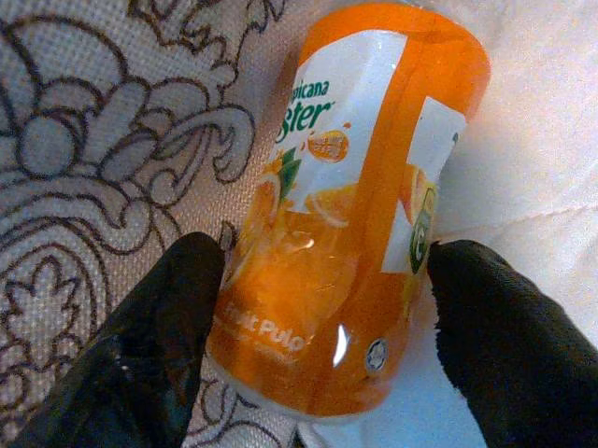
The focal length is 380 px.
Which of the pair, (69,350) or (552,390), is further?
(69,350)

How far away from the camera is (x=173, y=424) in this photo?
0.219 feet

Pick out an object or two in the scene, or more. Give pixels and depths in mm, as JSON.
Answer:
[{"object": "orange plastic juice bottle", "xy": [350, 224], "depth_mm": 88}]

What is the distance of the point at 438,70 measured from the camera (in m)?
0.09

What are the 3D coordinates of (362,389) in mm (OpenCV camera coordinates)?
(15, 39, 88)

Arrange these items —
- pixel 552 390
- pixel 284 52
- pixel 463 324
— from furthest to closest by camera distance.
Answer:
pixel 284 52, pixel 463 324, pixel 552 390

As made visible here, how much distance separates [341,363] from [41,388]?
0.07 m

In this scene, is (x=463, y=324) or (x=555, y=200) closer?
(x=463, y=324)

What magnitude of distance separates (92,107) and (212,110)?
0.03 meters

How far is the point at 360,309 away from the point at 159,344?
0.04m

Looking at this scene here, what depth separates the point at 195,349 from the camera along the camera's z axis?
73 mm

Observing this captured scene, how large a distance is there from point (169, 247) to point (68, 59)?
4.4 centimetres

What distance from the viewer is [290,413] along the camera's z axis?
0.08 metres

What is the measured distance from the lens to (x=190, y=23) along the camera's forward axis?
8.5 cm

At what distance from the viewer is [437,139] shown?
0.09 m

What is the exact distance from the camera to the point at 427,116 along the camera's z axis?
0.304 feet

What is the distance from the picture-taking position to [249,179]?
4.43 inches

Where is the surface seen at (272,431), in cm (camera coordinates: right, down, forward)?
(-0.8, 6.6, 12.1)
